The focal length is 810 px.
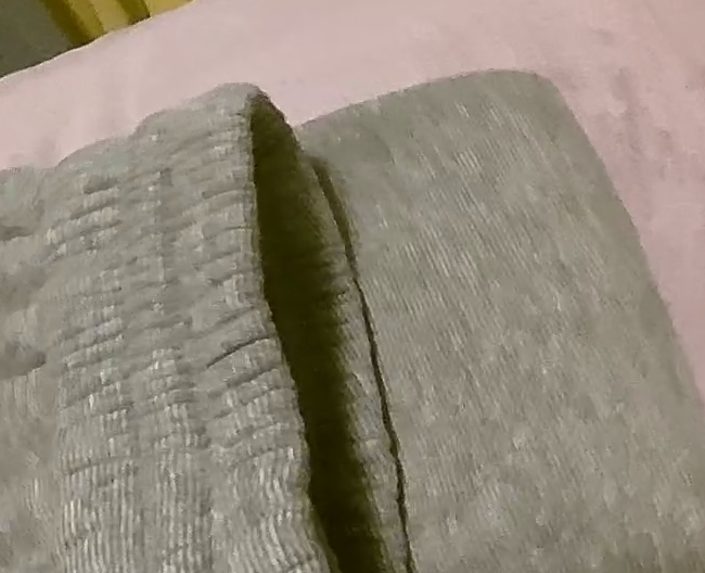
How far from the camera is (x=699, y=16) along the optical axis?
0.281 meters

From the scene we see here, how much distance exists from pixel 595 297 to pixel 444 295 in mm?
33

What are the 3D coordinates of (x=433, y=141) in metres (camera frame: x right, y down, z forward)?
(0.021, -0.037, 0.201)

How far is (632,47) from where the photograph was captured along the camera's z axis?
0.276m

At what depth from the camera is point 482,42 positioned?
0.304 metres

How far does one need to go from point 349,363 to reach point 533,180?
0.207 ft

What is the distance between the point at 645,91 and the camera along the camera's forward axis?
0.257 metres

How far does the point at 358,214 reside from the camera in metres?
0.194

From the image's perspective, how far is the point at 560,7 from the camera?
1.006 ft

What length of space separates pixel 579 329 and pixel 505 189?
0.135 ft

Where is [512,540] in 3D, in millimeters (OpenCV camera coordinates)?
(32, 48, 149)

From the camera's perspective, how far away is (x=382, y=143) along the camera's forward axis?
205 mm

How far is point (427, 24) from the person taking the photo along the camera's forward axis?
326 mm

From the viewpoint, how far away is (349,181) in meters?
0.200

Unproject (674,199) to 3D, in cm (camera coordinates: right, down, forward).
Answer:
(9.4, -2.8, 22.2)
